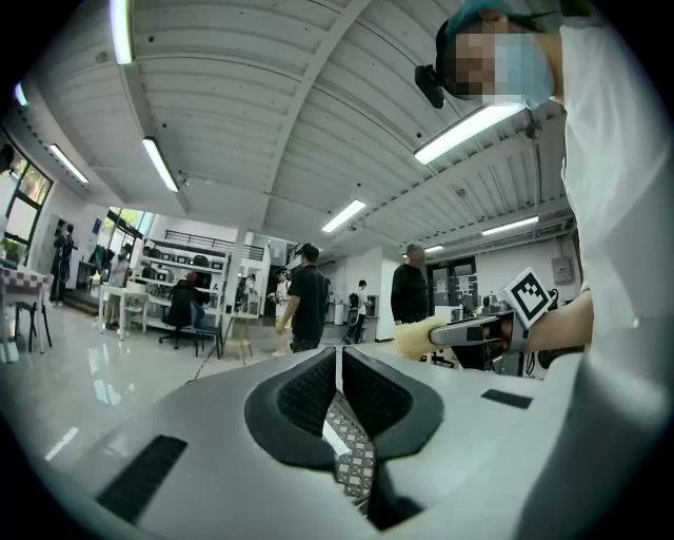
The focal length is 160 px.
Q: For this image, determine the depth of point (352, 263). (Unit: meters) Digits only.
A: 5.36
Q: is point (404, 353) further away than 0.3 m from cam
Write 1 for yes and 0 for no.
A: 0
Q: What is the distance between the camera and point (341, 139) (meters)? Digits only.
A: 1.58
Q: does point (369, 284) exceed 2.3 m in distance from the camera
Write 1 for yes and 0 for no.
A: 1
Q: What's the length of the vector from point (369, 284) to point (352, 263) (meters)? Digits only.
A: 1.09
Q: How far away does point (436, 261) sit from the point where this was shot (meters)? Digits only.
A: 4.99
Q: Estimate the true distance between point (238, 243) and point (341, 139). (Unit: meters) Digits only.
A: 3.18
